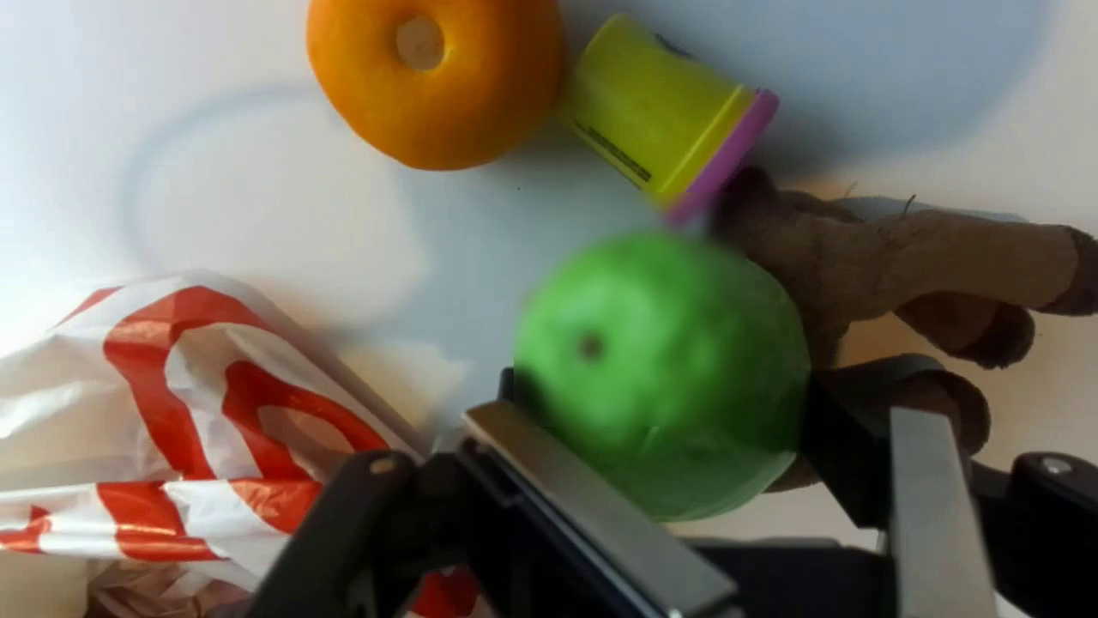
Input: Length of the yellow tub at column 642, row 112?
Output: Somewhere around 57 millimetres.
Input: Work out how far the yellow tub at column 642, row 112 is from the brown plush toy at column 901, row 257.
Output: About 82 millimetres apart.
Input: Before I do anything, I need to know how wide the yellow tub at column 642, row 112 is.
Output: About 38 millimetres, judging by the image.
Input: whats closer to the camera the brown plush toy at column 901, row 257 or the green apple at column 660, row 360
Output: the green apple
